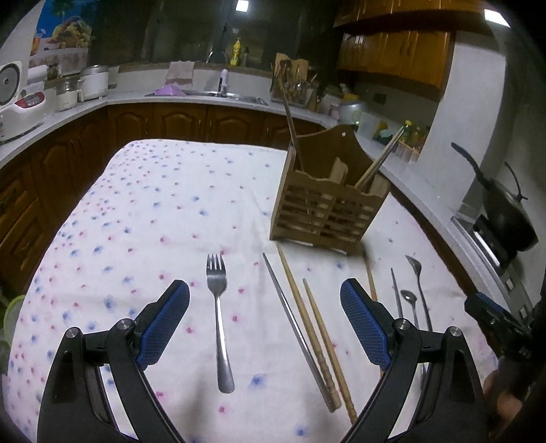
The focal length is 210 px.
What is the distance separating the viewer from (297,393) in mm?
153

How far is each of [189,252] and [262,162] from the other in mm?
338

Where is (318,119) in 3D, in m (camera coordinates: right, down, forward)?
(0.364, -0.690, 1.236)

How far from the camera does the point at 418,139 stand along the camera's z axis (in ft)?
3.096

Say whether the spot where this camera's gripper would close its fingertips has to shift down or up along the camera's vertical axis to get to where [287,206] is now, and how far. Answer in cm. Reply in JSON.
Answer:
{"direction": "up", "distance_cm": 5.8}

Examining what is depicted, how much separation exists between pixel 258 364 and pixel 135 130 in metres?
1.420

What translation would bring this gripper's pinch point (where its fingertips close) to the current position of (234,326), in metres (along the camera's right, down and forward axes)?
(-0.029, 0.073, 0.070)

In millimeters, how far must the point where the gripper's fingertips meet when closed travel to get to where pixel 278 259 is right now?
159

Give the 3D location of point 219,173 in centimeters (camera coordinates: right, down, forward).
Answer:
(-9.4, -10.8, 44.0)

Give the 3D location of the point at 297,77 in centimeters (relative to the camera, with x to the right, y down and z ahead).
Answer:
(26.4, -112.8, 131.8)

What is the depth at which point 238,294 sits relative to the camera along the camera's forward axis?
23.2 cm

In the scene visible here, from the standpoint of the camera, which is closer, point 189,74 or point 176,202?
point 176,202

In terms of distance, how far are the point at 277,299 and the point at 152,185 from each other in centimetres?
30.5

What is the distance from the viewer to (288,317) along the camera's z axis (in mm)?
222

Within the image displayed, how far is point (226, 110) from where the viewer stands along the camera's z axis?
1.114m

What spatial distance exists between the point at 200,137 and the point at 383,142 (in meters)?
1.178

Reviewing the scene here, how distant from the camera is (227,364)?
0.548 ft

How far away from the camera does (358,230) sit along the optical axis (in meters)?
0.297

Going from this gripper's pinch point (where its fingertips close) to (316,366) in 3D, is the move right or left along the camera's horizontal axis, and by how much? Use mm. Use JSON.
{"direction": "right", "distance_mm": 56}

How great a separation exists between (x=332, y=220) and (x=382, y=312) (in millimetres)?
226

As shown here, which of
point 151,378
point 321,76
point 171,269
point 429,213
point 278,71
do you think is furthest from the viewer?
point 321,76

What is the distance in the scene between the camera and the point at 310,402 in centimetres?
14.6

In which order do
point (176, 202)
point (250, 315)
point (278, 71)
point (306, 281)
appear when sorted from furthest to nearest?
1. point (278, 71)
2. point (176, 202)
3. point (306, 281)
4. point (250, 315)

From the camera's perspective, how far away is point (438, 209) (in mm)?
497

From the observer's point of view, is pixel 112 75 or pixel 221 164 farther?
pixel 112 75

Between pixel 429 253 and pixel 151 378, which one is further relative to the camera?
pixel 429 253

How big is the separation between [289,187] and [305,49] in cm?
190.5
